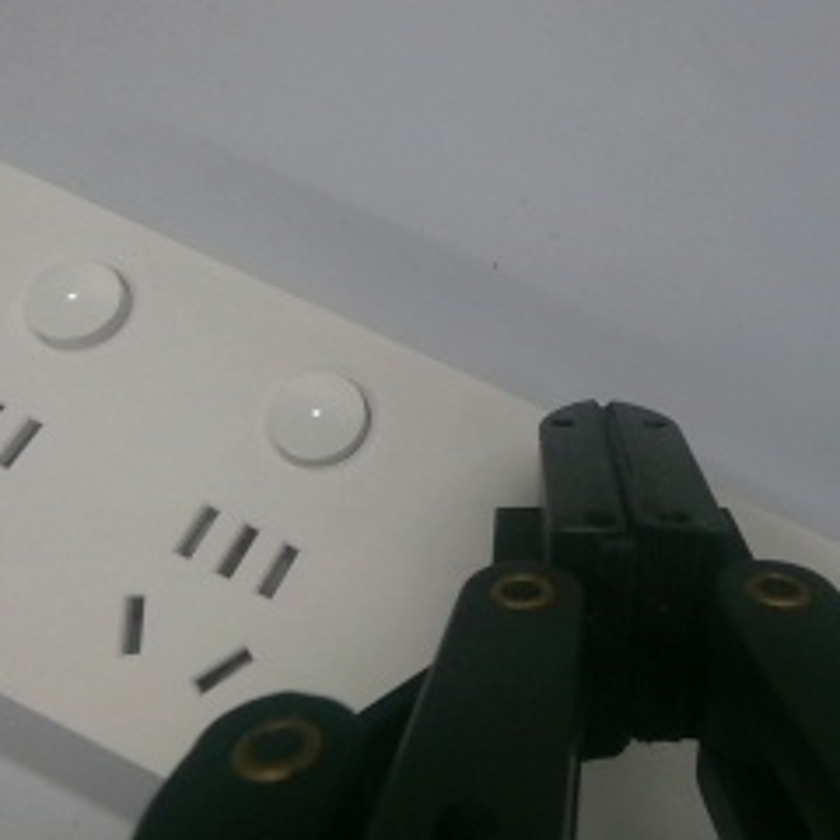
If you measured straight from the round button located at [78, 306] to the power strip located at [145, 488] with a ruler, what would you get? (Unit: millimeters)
Roughly 31 mm.
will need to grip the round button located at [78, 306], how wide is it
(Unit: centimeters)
Roughly 1.5 cm.
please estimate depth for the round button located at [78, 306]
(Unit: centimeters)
Roughly 11.3 cm.
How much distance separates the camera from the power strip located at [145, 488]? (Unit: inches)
Roughly 4.2 in.
